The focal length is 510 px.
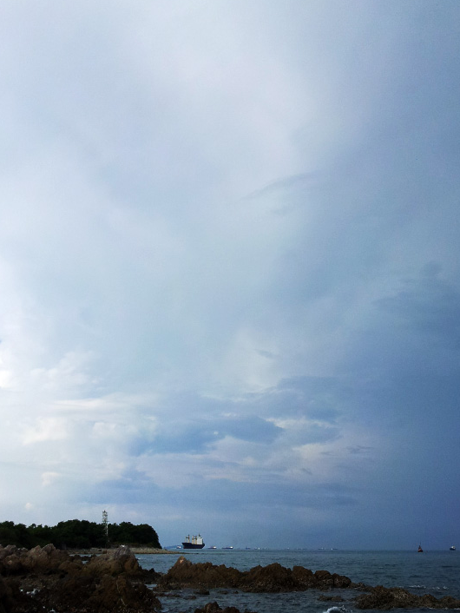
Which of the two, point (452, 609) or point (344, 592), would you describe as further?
point (344, 592)

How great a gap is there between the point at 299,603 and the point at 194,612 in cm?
1578

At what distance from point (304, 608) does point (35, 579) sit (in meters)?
30.0

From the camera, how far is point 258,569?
65380 millimetres

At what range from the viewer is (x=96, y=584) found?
4512 cm

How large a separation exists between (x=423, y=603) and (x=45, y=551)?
48.3 m

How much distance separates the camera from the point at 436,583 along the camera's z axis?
6712cm

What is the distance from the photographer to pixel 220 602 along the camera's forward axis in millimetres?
48484

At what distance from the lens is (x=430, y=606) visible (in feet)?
149

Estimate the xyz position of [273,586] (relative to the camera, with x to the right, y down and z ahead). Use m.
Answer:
(5.14, 32.70, 59.75)

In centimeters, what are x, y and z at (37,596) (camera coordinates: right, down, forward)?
(-1577, 2380, 4231)

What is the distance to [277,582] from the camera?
200ft

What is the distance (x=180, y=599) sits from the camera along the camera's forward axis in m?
51.1

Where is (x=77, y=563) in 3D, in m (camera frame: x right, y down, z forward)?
(-20.13, 34.01, 68.04)

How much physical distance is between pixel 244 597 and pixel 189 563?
71.2 feet

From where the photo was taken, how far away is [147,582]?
219ft

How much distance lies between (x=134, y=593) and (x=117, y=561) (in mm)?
27480

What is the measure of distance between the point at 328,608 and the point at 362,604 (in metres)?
3.95

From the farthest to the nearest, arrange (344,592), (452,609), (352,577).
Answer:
(352,577) > (344,592) > (452,609)

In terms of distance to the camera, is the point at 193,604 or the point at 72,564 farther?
the point at 72,564

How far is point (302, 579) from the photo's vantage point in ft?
210

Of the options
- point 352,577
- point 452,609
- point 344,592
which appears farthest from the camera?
point 352,577

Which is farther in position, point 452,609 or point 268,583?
point 268,583
